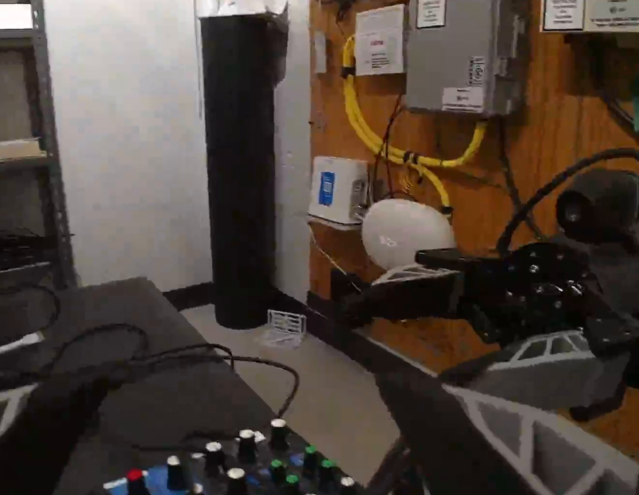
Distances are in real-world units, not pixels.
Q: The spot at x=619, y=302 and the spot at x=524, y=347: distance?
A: It comes to 3.0 in.
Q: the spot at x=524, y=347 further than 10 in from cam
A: no
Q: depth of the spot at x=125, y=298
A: About 23.8 in from the camera.
